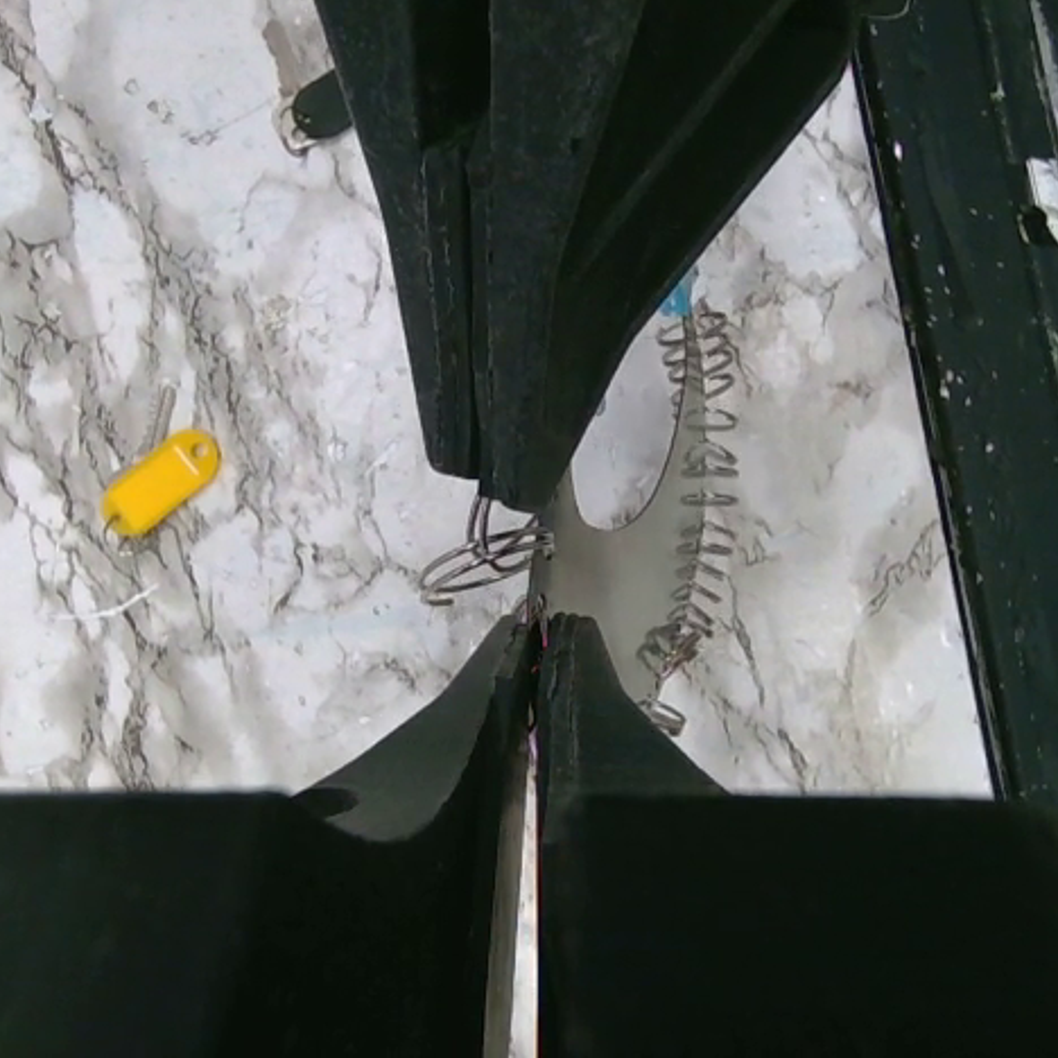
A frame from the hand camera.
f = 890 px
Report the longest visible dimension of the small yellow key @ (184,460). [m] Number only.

0.049

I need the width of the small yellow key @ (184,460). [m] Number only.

0.022

